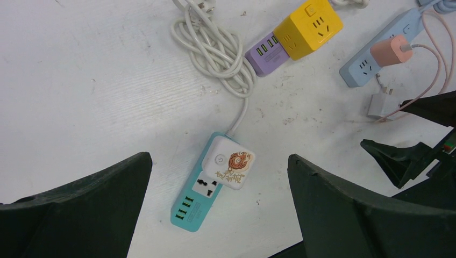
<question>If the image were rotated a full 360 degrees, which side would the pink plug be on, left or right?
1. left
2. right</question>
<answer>2.</answer>
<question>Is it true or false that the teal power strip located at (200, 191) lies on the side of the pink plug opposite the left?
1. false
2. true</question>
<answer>1.</answer>
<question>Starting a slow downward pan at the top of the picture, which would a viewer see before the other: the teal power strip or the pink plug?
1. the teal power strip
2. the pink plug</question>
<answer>2.</answer>
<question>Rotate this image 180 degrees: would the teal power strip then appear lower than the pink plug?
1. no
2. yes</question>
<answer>1.</answer>
